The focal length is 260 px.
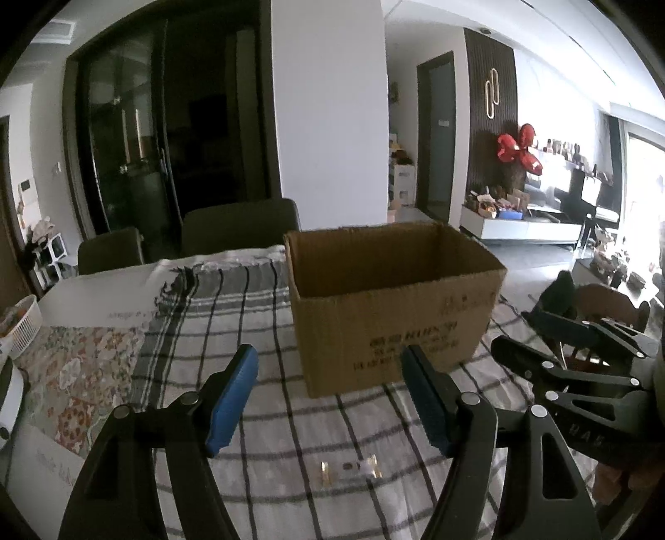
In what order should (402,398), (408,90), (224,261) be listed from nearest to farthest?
1. (402,398)
2. (224,261)
3. (408,90)

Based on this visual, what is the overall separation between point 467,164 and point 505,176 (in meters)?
0.477

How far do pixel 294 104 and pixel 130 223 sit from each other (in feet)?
4.344

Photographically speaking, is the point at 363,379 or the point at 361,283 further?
the point at 361,283

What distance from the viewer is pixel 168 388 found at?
0.926 feet

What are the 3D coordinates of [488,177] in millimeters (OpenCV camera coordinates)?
(1597, -1055, 2051)

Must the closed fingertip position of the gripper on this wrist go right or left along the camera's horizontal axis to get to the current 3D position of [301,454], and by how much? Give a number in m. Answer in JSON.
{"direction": "left", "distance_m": 0.029}

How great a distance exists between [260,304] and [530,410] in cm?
43.0

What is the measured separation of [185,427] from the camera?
6.0 cm

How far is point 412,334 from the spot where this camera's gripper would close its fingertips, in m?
0.141

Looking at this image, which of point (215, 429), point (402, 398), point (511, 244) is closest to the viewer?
point (215, 429)

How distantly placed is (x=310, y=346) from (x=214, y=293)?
33.1cm

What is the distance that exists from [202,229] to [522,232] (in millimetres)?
2649

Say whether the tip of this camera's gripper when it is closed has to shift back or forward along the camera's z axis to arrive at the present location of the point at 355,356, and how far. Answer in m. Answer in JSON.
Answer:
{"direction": "forward", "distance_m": 0.114}

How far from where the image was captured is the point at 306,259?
334mm

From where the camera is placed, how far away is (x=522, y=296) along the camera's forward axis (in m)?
1.578

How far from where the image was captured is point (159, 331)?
0.380 meters

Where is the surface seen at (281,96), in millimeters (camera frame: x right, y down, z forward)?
(-239, -928, 1010)

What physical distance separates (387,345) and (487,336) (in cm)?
21.6

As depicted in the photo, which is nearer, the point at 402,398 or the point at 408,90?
the point at 402,398

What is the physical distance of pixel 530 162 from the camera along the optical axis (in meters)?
1.647

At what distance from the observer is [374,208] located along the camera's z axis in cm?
141.0

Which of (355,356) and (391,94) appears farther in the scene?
(391,94)

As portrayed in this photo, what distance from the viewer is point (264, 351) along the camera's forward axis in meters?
0.348

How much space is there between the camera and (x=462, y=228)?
2265mm

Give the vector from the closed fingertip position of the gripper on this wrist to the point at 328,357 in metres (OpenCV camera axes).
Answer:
(-0.001, 0.038, 0.109)

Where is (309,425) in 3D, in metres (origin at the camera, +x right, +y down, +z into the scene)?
(-0.023, 0.158, 0.251)
